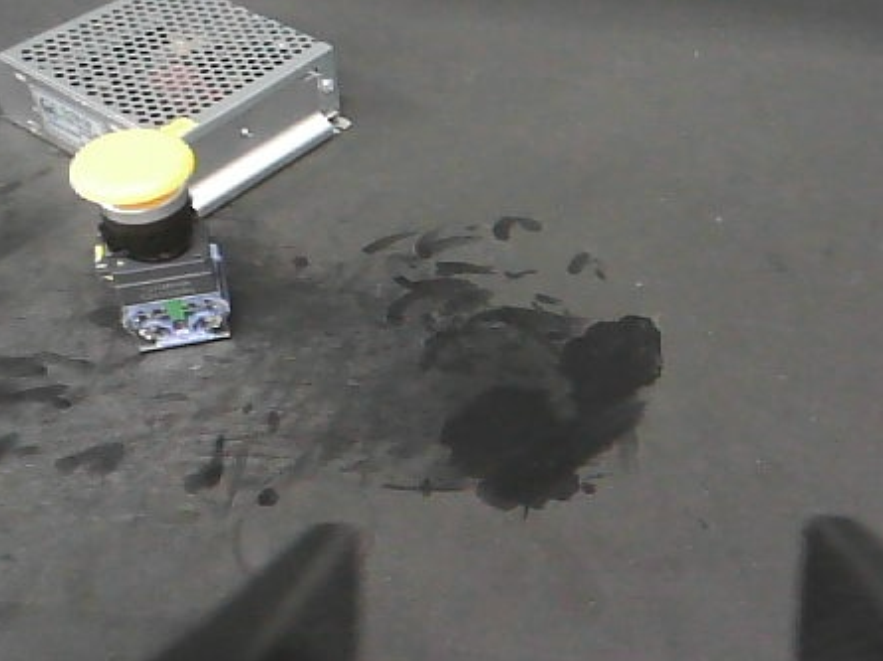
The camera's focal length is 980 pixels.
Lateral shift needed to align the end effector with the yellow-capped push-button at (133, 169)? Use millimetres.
Left 144 mm

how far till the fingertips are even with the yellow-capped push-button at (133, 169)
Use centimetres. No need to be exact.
22 cm

